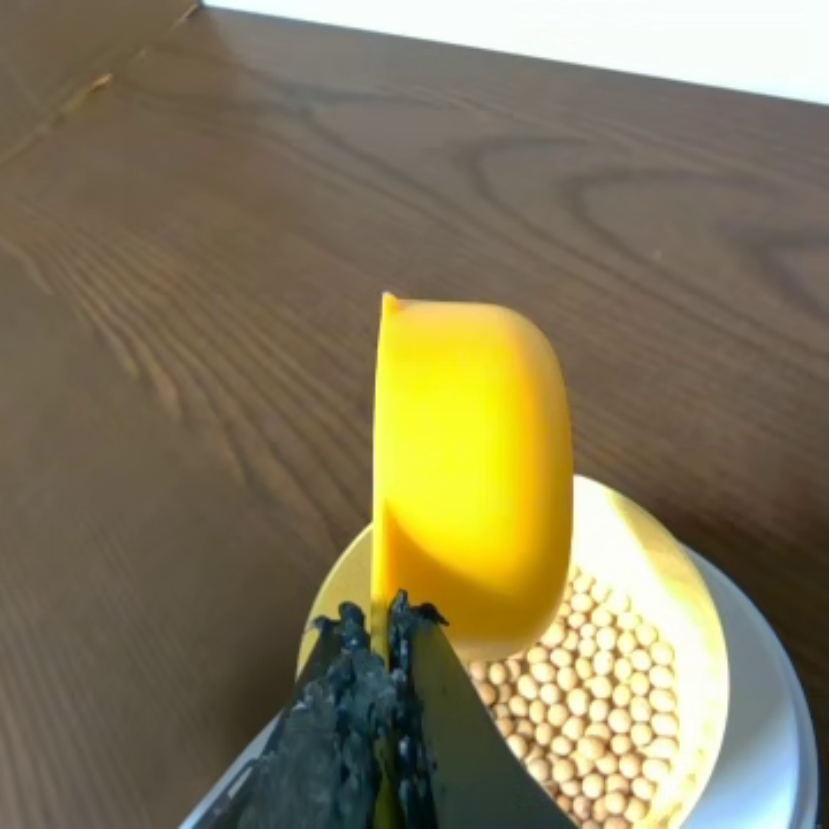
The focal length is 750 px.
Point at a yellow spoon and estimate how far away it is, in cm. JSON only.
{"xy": [470, 440], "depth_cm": 11.0}
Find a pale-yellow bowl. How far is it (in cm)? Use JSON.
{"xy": [625, 549], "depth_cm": 22.1}
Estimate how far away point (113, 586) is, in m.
0.384
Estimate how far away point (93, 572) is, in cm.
39.5
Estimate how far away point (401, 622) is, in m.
0.089
